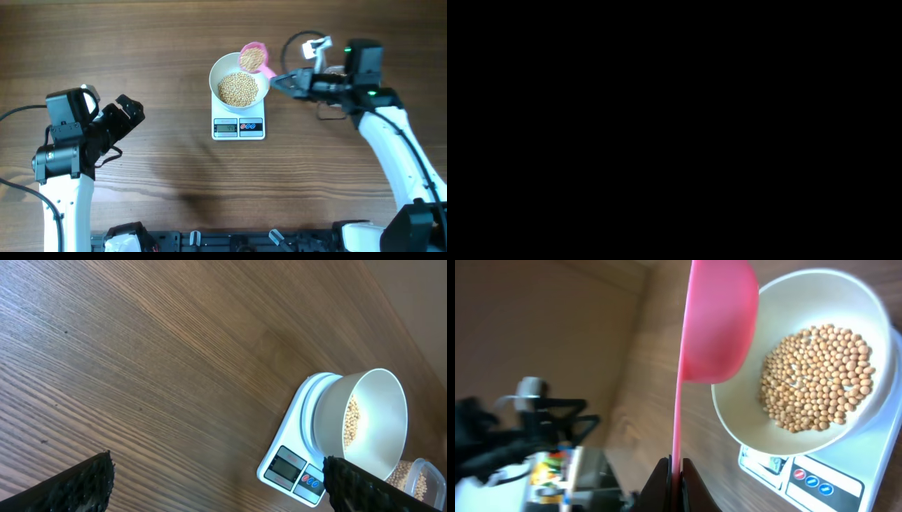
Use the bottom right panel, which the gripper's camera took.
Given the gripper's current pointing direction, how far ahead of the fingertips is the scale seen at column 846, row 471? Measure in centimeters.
Roughly 9.0 centimeters.
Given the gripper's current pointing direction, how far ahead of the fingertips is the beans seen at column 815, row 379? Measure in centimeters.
Roughly 13.8 centimeters.
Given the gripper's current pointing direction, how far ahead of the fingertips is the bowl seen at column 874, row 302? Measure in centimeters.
Roughly 8.6 centimeters.
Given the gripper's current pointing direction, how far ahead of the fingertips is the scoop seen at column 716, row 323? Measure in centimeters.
Roughly 3.9 centimeters.
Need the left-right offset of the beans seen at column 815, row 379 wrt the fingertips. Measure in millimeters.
Right by 139 millimeters.
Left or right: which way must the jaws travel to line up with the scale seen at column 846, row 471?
Right.
